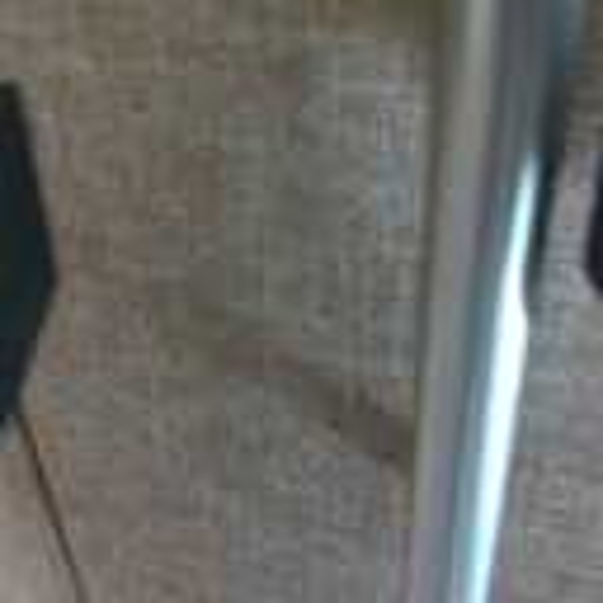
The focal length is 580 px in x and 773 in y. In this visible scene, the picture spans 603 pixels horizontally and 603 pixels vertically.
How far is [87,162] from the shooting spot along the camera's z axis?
107mm

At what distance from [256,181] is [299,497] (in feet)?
0.198

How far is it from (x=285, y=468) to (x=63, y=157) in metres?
0.067

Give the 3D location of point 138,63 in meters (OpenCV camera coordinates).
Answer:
(-0.027, -0.029, 0.095)

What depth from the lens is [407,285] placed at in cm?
10.0

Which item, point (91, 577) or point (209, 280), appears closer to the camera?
point (209, 280)

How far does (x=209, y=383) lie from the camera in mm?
125

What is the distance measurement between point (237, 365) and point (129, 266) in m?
0.026

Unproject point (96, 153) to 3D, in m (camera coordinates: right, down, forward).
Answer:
(-0.037, -0.020, 0.105)

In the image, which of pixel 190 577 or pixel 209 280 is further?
pixel 190 577

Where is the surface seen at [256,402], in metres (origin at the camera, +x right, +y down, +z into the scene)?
(-0.010, 0.016, 0.124)

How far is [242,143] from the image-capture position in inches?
3.81

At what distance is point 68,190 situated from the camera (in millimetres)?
111

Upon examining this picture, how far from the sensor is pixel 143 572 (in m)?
0.166

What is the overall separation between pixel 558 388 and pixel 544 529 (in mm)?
28

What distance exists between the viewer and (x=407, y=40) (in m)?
0.083

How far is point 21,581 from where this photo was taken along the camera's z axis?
7.79 inches

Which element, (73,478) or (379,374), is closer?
(379,374)

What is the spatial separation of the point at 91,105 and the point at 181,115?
1.7 centimetres

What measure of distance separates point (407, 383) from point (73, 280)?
7.0 cm

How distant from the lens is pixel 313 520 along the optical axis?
5.37 inches
